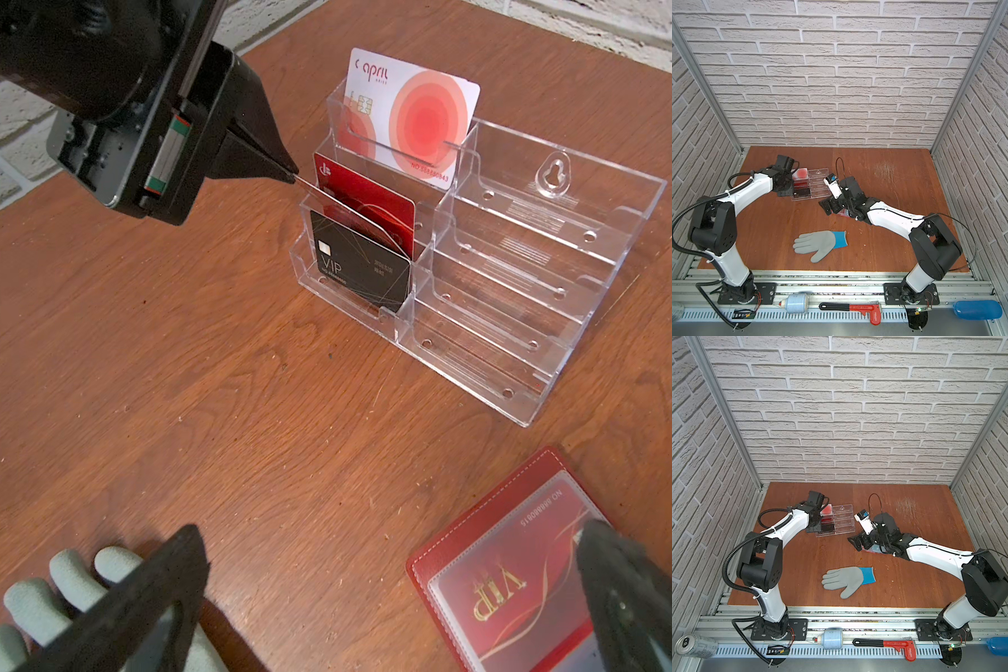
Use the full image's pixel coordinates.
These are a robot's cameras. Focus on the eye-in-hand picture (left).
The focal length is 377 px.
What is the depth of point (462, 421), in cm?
24.1
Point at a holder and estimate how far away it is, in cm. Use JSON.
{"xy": [456, 528], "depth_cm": 20.8}
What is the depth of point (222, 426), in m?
0.262
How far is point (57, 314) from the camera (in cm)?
33.1
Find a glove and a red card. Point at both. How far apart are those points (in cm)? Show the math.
Glove: at (66, 581), depth ≈ 20.5 cm
Red card: at (369, 196), depth ≈ 25.1 cm
Gap in the image plane ≈ 26.6 cm
Depth gap = 25.1 - 20.5 = 4.6 cm
Straight-line distance = sqrt(gap in the image plane^2 + depth gap^2) = sqrt(26.6^2 + 4.6^2) = 27.0 cm
